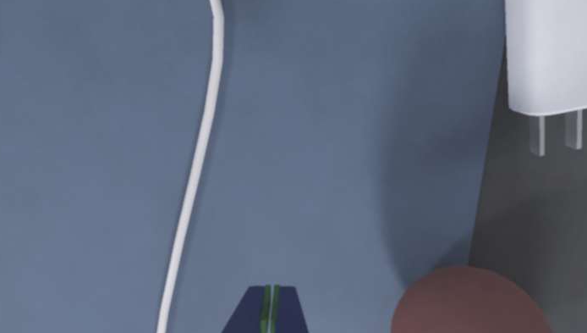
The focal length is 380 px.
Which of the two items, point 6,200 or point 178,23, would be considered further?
point 6,200

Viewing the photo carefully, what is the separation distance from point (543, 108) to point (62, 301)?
0.206 meters

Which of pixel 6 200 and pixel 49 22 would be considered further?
pixel 6 200

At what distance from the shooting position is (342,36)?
13.5 centimetres

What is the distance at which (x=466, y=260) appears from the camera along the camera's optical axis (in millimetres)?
159

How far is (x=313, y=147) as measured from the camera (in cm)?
14.7

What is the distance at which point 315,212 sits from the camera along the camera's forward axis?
155 millimetres

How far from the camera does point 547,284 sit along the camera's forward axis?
0.162m

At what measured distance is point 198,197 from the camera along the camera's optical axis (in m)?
0.154

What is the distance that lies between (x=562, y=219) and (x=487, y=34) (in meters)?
0.084

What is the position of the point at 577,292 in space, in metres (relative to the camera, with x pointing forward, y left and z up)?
(0.163, -0.126, -0.056)

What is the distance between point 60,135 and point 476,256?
0.578ft

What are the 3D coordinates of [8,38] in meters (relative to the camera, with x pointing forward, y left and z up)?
(0.139, 0.101, 0.045)

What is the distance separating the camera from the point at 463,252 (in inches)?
6.22

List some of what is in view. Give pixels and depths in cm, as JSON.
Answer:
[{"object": "charger", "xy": [557, 46], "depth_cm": 11.3}, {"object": "ball", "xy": [470, 328], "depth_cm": 11.6}]

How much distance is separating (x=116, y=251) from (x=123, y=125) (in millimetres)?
55

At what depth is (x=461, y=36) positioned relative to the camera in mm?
134
